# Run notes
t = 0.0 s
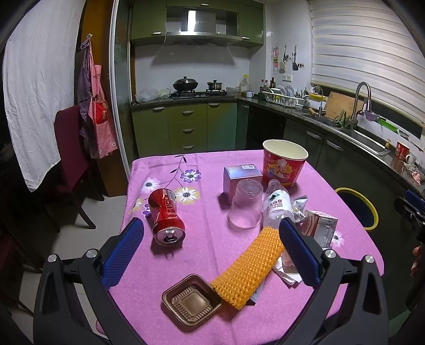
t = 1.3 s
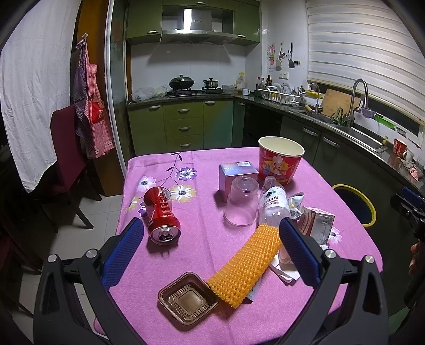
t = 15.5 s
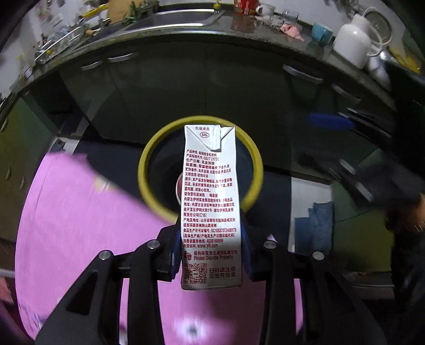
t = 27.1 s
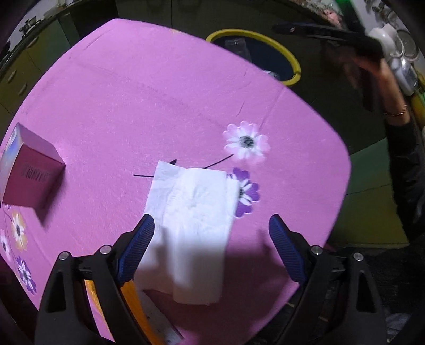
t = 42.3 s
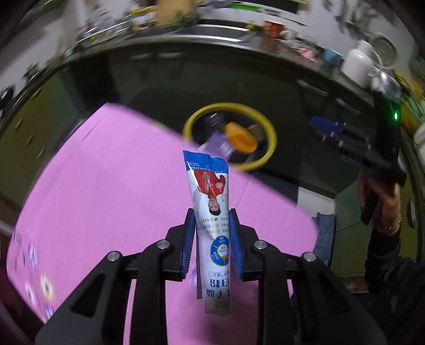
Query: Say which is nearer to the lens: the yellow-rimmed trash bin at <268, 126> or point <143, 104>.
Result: It looks like the yellow-rimmed trash bin at <268, 126> is nearer.
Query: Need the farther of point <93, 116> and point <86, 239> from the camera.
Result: It would be point <93, 116>.
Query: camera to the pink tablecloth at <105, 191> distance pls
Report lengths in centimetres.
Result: Looks like 25.7cm.
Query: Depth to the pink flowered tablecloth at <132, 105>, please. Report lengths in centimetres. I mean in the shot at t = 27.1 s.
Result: 16.6cm.
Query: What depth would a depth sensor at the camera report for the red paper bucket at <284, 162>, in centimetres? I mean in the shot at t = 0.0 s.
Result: I'd say 38.1cm.
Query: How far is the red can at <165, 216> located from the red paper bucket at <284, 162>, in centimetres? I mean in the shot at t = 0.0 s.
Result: It comes to 30.3cm.
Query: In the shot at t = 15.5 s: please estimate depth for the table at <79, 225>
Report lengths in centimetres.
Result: 19.1cm, roughly.
